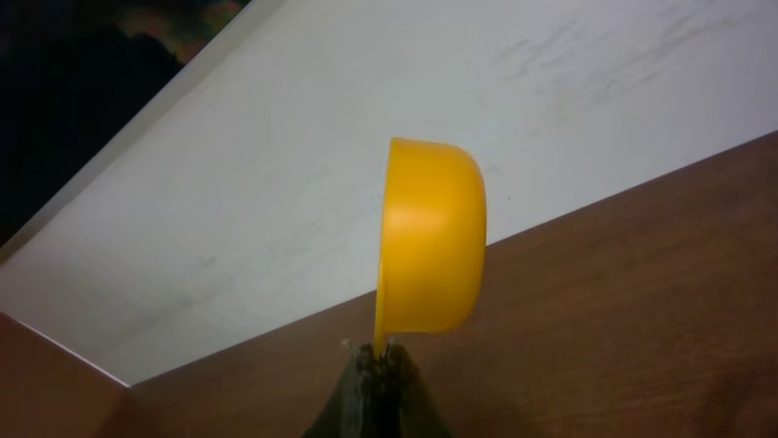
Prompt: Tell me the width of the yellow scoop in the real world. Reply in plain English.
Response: Around 26 mm, I'd say.

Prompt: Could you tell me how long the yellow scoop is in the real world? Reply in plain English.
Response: Roughly 50 mm.

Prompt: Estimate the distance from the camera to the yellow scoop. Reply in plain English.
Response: 93 mm, roughly.

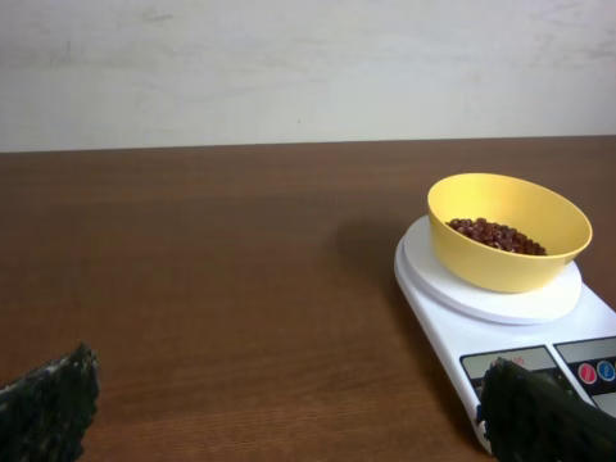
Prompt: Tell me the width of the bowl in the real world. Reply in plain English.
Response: Around 114 mm, I'd say.

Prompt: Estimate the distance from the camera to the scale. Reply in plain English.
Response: 303 mm, roughly.

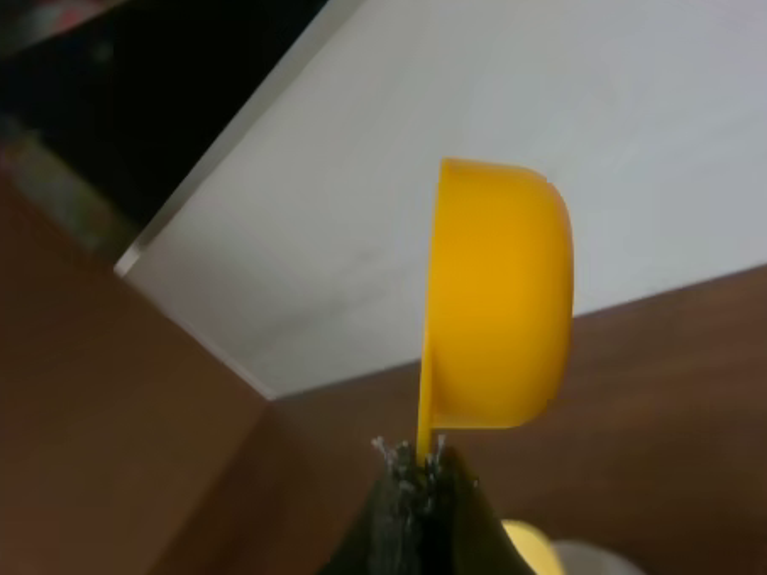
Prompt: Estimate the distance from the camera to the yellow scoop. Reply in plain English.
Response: 94 mm, roughly.

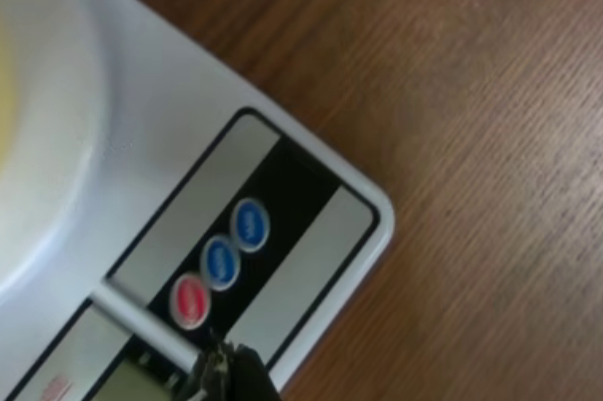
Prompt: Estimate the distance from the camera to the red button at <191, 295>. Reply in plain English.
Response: 153 mm, roughly.

